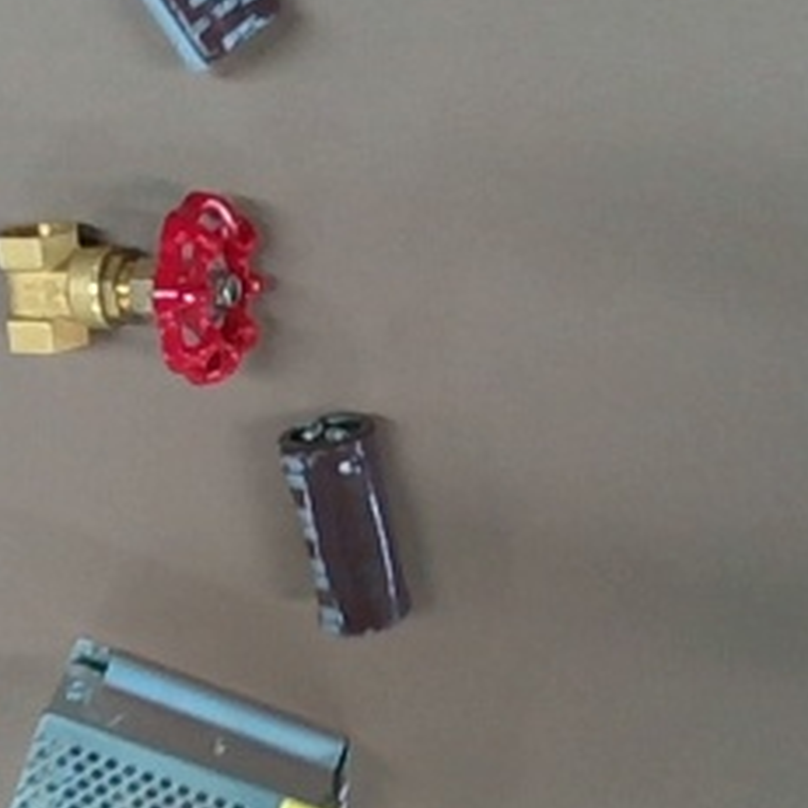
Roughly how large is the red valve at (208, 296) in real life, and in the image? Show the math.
Physical size: about 5.1 cm
Endpoints: (208, 194), (208, 383)
Apparent size = 383 - 194 = 189 px
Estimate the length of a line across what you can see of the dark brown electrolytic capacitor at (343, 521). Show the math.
Physical size: about 6.5 cm
Endpoints: (324, 418), (364, 631)
Apparent size = sqrt((364 - 324)^2 + (631 - 418)^2) = 217 px
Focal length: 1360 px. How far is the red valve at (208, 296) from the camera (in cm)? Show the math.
Depth = focal length * physical size / apparent size = 1360 * 5.1 / 189 = 36.7 cm
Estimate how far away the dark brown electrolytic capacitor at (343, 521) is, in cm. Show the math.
Depth = focal length * physical size / apparent size = 1360 * 6.5 / 217 = 40.7 cm
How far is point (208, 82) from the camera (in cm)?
37.9
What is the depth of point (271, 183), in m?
0.389
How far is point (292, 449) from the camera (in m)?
0.398
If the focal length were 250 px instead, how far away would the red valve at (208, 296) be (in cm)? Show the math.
Depth = focal length * physical size / apparent size = 250 * 5.1 / 189 = 6.7 cm
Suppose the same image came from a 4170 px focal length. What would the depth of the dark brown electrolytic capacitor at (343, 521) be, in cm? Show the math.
Depth = focal length * physical size / apparent size = 4170 * 6.5 / 217 = 124.9 cm
